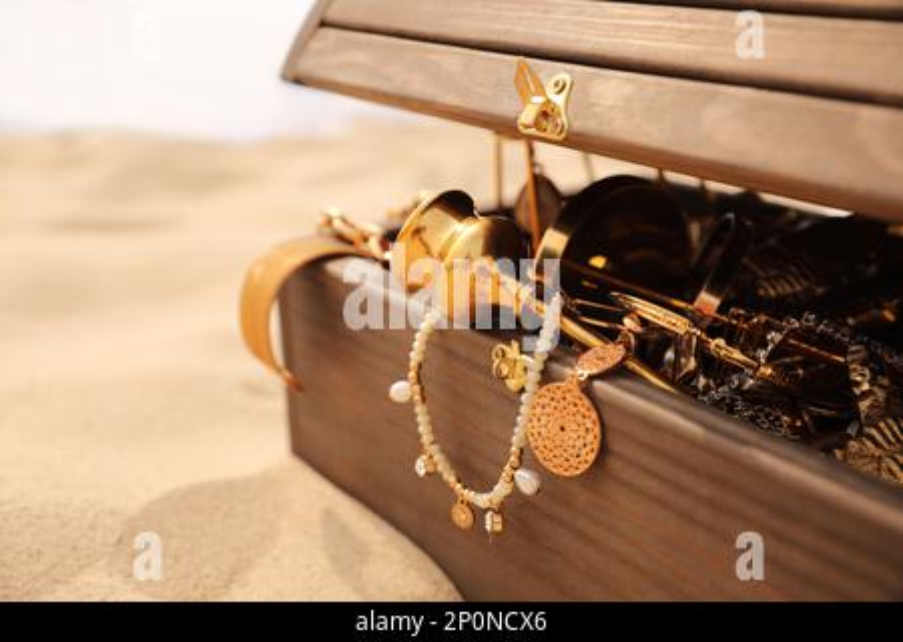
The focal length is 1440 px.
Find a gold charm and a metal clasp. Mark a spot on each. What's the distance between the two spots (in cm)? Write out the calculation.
Gold charm: at (570, 416), depth ≈ 46.4 cm
Metal clasp: at (542, 103), depth ≈ 47.1 cm
Gap across the image ≈ 10.2 cm
Depth gap = 47.1 - 46.4 = 0.7 cm
Total distance = √(gap across the image² + depth gap²) = √(10.2² + 0.7²) = 10.2 cm
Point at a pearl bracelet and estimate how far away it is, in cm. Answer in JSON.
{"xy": [518, 434], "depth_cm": 47.9}
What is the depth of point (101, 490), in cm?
60.8
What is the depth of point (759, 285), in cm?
55.3
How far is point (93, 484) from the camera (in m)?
0.612
